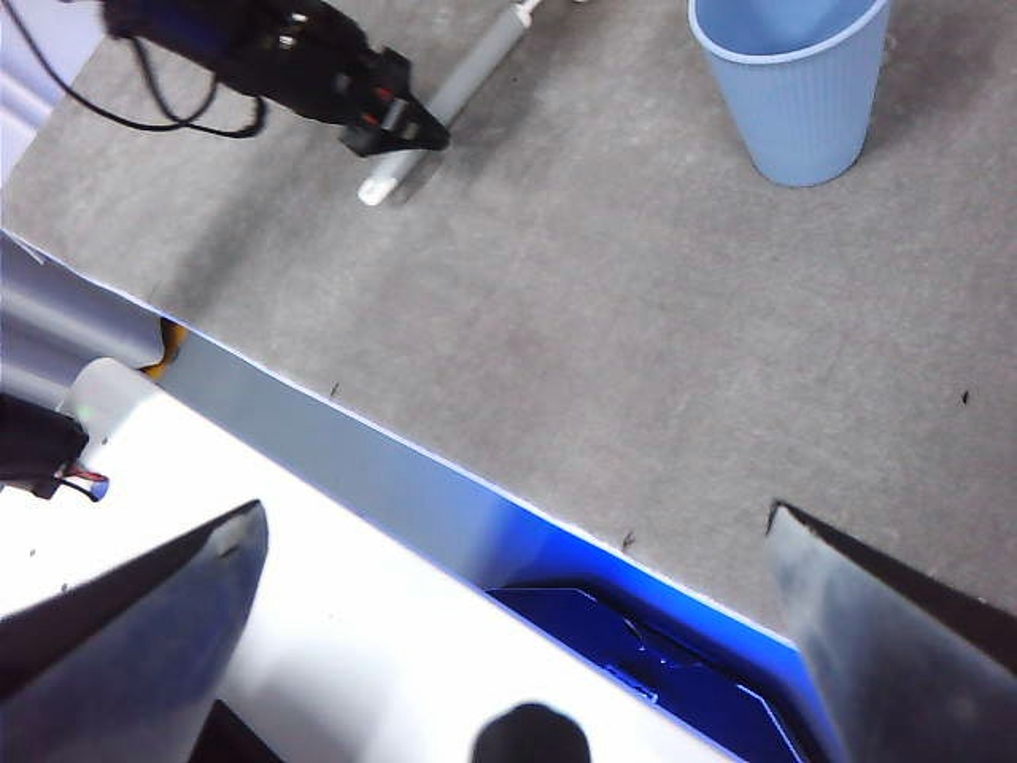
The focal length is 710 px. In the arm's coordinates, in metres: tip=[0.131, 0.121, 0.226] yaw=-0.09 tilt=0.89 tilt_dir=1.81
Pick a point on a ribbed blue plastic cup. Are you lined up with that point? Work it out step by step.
Ribbed blue plastic cup: at (792, 62)
Going straight down, the gripper lands at: (702, 644)
Gap right in the image ~ 0.073 m
Gap up in the image ~ 0.201 m
Image right, in the arm's axes = (cos(yaw), sin(yaw)) = (cos(-0.09), sin(-0.09)) = (0.996, -0.090)
Image up, in the arm's axes = (-sin(yaw), cos(yaw)) = (0.090, 0.996)
Move = gap right * image right + gap up * image up = 0.073 * (0.996, -0.090) + 0.201 * (0.090, 0.996) = (0.091, 0.194) m
Target = tip + move = (0.131, 0.121) + (0.091, 0.194) = (0.222, 0.315) m
Length of the move = sqrt(0.091**2 + 0.194**2) = 0.214 m
Lined up (within 0.02 m)? 0.214 >= 0.02, so no
